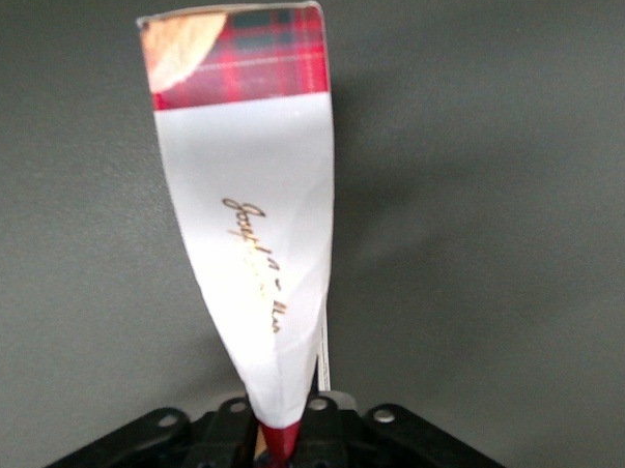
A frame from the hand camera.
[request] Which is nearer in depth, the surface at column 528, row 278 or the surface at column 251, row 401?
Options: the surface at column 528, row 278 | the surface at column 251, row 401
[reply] the surface at column 251, row 401
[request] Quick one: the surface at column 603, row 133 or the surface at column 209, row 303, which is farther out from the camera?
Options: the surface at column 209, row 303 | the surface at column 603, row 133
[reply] the surface at column 603, row 133
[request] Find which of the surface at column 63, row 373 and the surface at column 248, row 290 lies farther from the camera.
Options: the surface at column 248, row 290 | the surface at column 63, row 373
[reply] the surface at column 63, row 373
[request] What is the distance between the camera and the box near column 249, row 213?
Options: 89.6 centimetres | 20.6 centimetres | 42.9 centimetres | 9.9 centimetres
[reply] 9.9 centimetres
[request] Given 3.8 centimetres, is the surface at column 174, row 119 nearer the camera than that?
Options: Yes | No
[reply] No
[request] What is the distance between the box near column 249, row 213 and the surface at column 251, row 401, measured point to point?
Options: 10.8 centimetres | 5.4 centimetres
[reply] 5.4 centimetres
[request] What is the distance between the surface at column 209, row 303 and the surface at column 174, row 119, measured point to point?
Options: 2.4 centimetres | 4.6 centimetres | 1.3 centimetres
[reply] 4.6 centimetres
